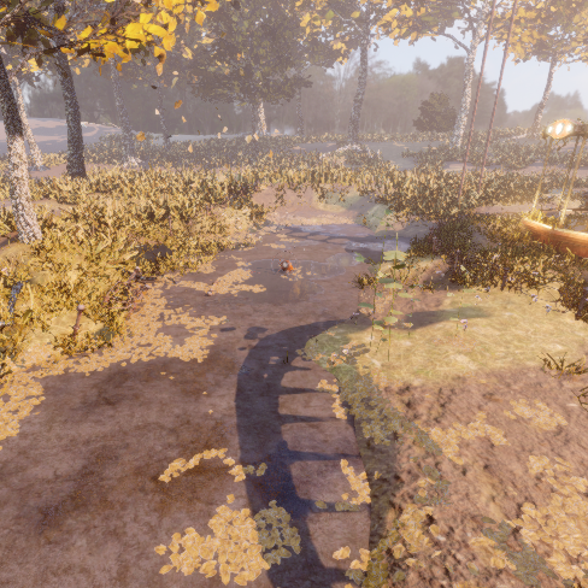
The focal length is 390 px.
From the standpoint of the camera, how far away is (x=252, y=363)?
899 centimetres

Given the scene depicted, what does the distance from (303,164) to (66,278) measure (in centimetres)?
3645

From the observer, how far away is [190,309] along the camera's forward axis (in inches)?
464

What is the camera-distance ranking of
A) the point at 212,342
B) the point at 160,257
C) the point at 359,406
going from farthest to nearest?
the point at 160,257
the point at 212,342
the point at 359,406

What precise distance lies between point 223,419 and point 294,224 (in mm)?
18500

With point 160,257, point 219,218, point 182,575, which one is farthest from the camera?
point 219,218

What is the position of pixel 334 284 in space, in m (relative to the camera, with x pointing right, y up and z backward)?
(1.42, 0.32, -14.17)

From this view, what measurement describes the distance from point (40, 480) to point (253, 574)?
3603 millimetres

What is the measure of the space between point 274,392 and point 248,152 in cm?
5408

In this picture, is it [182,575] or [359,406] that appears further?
[359,406]

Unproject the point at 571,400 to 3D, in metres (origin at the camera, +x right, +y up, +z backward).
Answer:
(4.99, -1.93, -7.28)

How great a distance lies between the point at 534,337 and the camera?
9528 mm

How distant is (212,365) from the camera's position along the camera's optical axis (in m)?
8.83

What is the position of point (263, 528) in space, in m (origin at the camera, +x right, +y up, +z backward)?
(-0.43, -3.15, -5.13)

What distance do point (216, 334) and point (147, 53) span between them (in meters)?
11.2

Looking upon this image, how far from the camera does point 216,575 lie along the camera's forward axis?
4.53 m

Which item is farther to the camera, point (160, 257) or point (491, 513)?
point (160, 257)

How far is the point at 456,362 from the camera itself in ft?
27.9

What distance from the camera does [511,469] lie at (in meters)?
5.71

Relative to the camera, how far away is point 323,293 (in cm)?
1335

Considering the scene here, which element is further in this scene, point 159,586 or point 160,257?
point 160,257

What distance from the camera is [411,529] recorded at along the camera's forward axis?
489cm

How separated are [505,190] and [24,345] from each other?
28038 mm
